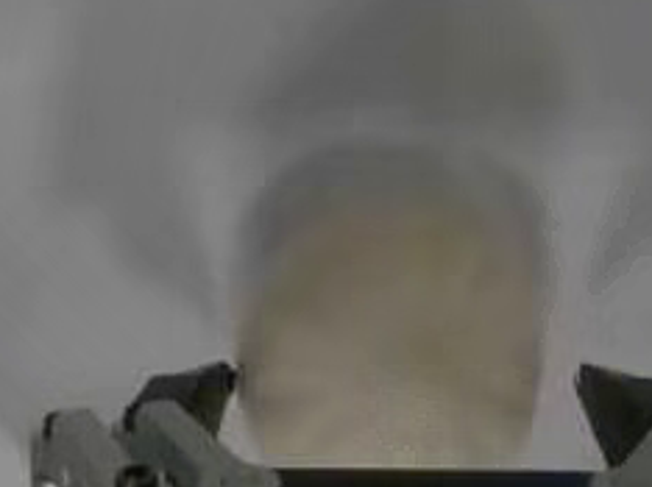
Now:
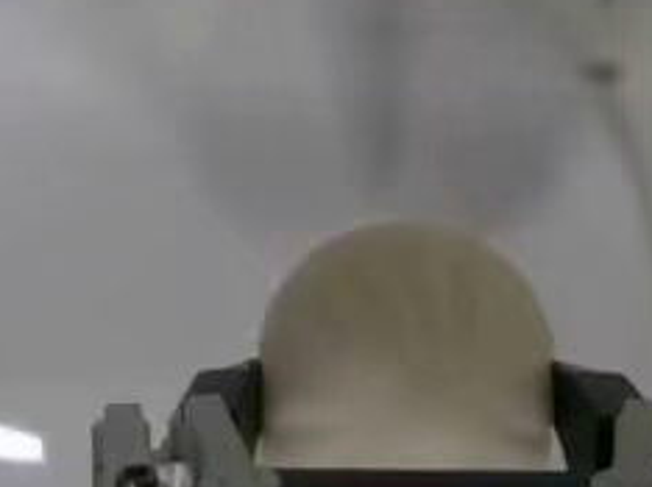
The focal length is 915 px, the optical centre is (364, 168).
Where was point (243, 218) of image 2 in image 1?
out of view
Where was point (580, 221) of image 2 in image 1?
out of view
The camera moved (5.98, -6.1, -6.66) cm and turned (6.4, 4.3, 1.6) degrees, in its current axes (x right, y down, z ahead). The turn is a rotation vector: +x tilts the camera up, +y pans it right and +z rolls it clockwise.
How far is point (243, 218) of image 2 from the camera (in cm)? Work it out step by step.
Match in image 1: out of view, so can't triangulate
Depth by eye ≈ 32.7 cm
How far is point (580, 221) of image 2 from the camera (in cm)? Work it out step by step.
Match in image 1: out of view, so can't triangulate
Depth by eye ≈ 34.5 cm
